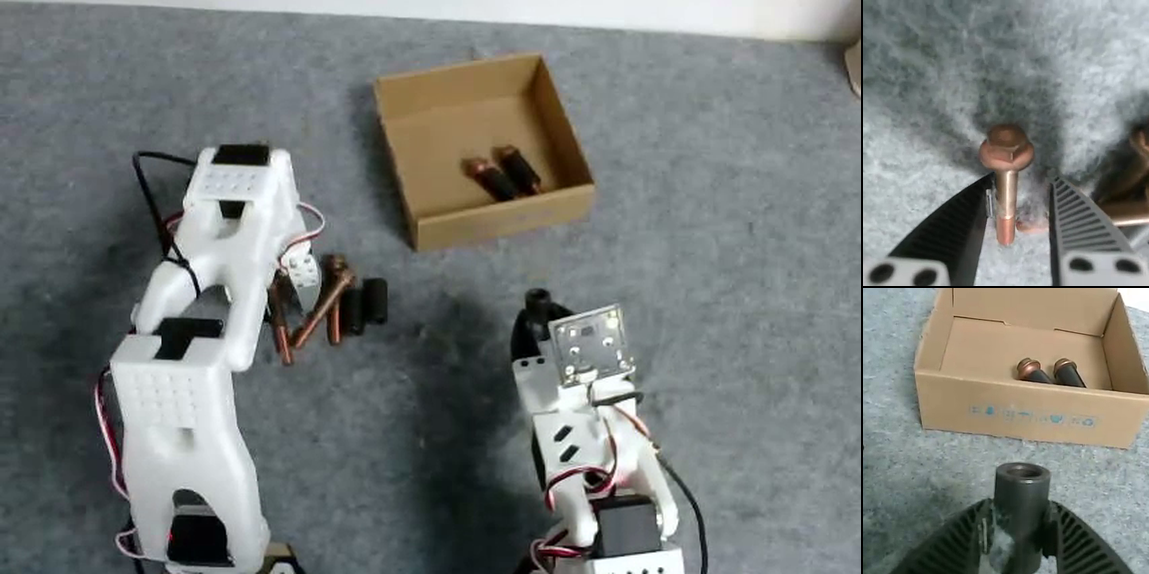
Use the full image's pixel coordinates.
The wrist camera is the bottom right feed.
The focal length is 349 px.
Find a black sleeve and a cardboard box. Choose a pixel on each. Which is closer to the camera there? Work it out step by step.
Black sleeve: at (1022, 486), depth ≈ 11.7 cm
Cardboard box: at (1029, 417), depth ≈ 23.1 cm
Depths: 11.7 < 23.1
Closer: black sleeve
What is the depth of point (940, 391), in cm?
21.2
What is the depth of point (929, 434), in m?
0.238
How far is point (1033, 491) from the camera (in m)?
0.118
